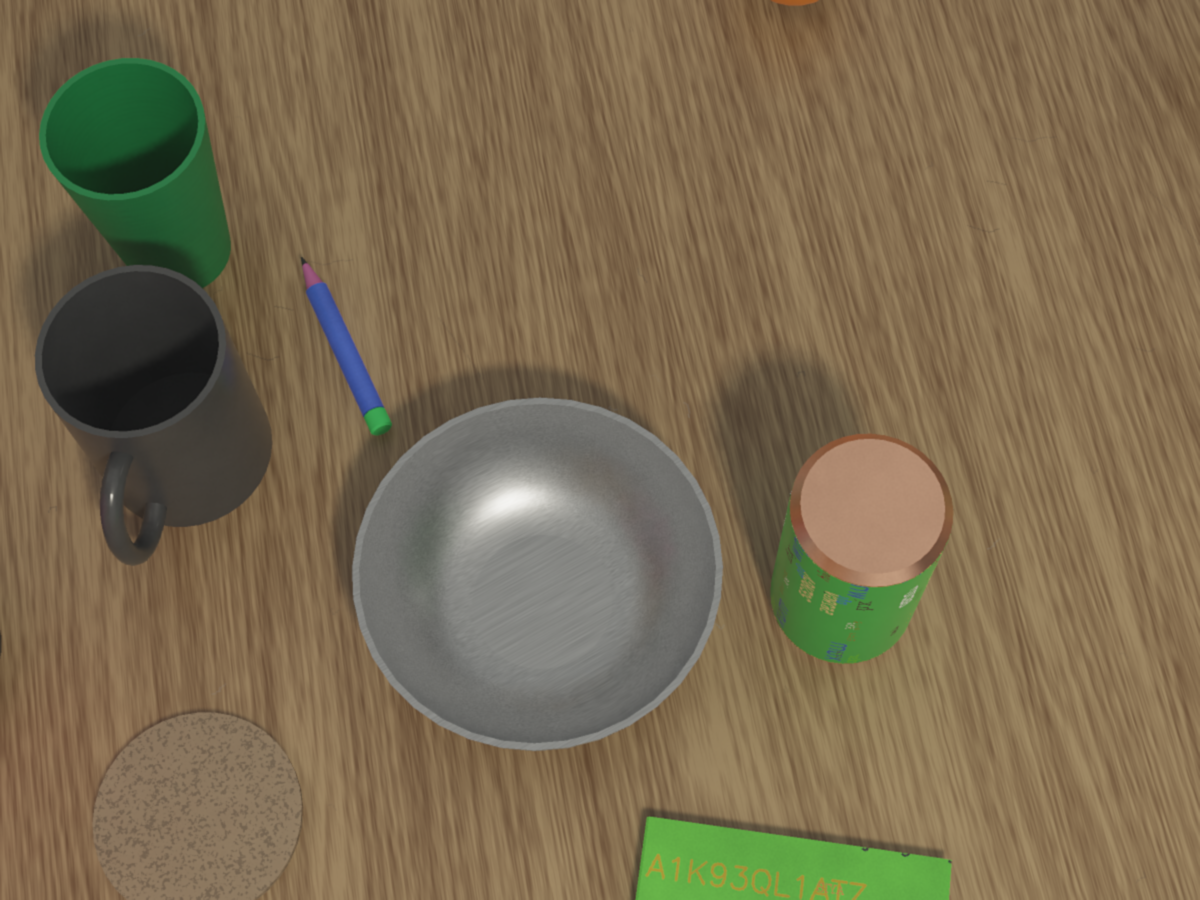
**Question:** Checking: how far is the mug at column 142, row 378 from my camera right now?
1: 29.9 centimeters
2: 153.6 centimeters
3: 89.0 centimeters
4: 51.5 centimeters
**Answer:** 3

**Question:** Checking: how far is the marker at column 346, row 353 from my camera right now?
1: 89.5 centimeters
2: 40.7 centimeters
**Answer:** 1

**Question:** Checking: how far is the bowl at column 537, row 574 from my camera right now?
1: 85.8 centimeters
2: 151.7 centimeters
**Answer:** 1

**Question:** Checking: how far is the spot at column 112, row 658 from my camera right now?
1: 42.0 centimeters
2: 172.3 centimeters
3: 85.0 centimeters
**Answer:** 3

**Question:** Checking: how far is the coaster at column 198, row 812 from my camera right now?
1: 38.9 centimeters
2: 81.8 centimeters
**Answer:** 2

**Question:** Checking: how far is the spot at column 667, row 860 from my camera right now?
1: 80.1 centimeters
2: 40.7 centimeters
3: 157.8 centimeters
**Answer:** 1

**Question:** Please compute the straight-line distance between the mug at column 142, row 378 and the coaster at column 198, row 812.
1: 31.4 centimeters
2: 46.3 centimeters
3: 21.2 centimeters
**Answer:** 3

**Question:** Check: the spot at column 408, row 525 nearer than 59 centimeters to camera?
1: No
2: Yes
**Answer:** 1

